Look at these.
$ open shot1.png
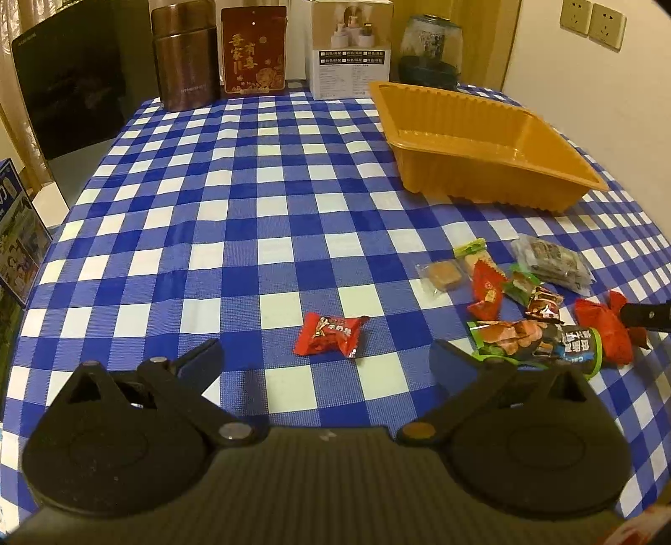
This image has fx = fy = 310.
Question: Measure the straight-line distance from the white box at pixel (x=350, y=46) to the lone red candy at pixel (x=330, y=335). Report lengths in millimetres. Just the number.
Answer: 459

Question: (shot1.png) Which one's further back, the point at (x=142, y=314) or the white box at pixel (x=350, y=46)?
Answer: white box at pixel (x=350, y=46)

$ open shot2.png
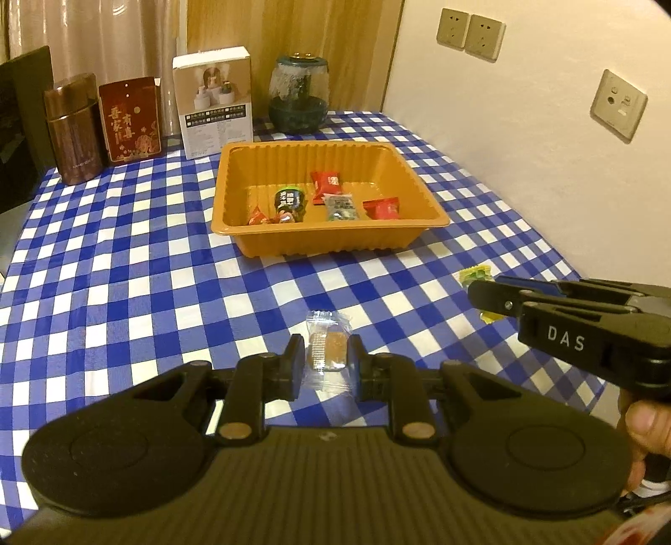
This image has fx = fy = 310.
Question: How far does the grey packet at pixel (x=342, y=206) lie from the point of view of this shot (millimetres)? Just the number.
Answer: 412

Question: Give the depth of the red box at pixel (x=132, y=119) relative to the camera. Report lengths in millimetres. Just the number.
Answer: 432

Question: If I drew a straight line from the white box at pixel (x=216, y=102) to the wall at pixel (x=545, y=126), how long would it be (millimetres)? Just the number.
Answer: 573

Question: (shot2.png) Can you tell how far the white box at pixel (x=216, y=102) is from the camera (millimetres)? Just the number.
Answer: 464

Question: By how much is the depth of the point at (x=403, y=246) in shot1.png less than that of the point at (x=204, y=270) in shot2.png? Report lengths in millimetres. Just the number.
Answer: 92

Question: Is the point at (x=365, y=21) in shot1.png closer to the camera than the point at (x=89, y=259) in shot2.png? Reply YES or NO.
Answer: NO

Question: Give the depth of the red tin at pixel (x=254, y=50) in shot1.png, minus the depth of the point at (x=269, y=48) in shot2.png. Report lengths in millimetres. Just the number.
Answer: -127

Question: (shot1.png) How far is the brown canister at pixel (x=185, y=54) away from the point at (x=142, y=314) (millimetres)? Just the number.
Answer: 419

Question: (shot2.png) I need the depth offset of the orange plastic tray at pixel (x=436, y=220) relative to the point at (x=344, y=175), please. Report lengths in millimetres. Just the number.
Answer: -141

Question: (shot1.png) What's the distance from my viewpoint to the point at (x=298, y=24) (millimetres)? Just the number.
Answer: 474

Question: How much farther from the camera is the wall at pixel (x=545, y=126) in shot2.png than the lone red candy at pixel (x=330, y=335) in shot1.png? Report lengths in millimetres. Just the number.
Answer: 224

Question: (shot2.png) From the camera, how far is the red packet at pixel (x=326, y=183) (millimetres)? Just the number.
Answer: 448

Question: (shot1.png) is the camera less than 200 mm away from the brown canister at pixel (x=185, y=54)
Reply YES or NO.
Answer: NO

